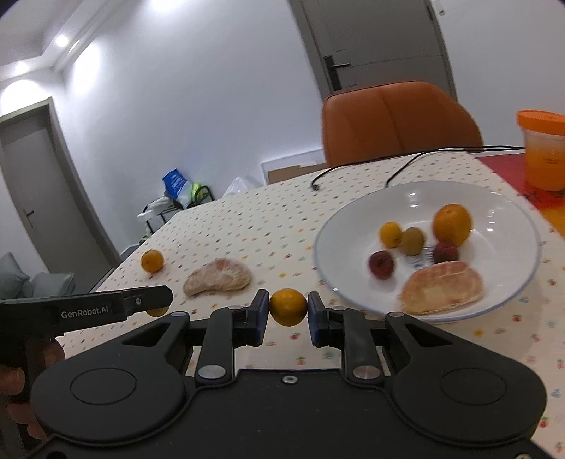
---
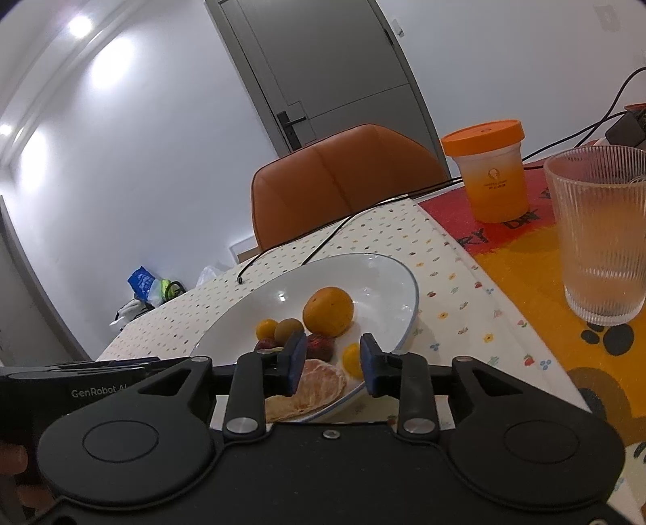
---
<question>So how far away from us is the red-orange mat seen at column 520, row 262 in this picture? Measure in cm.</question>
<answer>23.5 cm, roughly.</answer>
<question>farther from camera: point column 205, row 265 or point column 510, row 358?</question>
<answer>Point column 205, row 265.</answer>
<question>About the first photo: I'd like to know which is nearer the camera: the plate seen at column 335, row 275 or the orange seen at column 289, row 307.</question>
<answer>The nearer one is the orange.</answer>
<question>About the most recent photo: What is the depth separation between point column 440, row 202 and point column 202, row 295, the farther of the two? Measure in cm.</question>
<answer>8.5 cm behind.</answer>
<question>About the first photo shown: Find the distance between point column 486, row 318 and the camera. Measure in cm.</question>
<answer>It's about 14.9 cm away.</answer>
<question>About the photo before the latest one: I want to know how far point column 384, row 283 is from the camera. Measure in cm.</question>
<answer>21.6 cm from the camera.</answer>
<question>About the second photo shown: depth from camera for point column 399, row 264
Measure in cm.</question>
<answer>About 24.0 cm from the camera.</answer>
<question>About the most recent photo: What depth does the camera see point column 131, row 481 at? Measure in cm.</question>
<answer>Somewhere near 3.3 cm.</answer>
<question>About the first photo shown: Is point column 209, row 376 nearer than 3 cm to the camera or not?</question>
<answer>No.</answer>
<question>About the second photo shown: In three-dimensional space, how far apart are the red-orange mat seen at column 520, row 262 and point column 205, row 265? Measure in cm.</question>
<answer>Best guess: 191.8 cm.</answer>
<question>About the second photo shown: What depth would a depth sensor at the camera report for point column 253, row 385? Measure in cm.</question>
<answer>The camera is 7.4 cm from point column 253, row 385.</answer>
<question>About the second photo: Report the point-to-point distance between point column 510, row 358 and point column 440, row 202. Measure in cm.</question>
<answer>That's roughly 33.2 cm.</answer>
